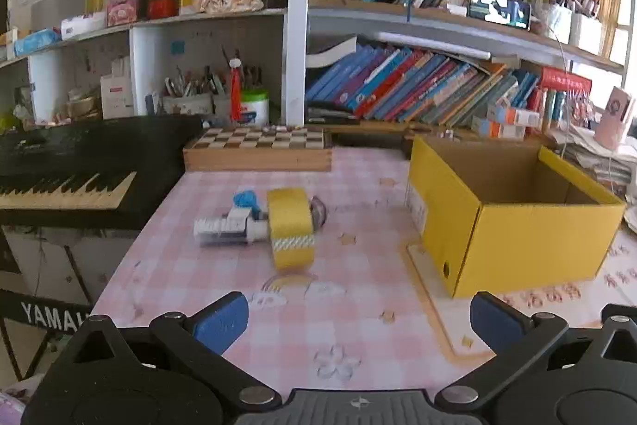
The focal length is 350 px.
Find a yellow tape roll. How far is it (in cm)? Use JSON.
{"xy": [289, 210], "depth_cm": 35.0}
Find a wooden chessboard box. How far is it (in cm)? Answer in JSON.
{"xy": [240, 149], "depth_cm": 60.1}
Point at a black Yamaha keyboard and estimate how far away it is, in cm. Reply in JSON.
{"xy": [81, 174], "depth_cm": 52.6}
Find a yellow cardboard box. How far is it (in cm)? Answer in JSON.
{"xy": [505, 216], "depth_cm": 31.6}
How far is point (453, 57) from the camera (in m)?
0.781
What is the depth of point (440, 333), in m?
0.320
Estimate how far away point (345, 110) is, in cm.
79.4
